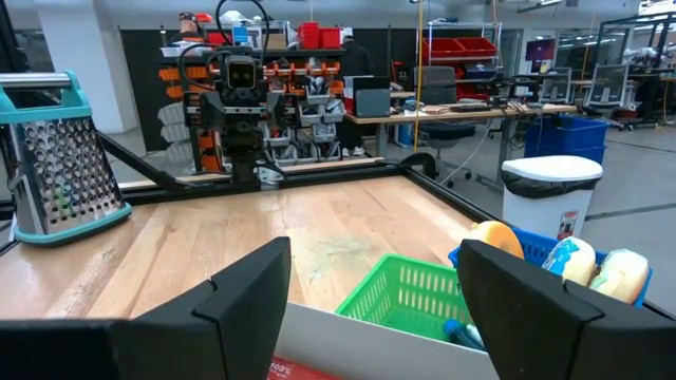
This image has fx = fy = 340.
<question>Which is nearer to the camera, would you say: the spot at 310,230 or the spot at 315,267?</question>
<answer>the spot at 315,267</answer>
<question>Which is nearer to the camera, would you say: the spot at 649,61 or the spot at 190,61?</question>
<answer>the spot at 190,61</answer>
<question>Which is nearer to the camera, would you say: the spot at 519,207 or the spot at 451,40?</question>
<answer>the spot at 519,207</answer>
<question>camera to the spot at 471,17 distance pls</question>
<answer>5.20 m</answer>
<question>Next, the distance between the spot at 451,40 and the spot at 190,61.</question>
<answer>4.05 m</answer>
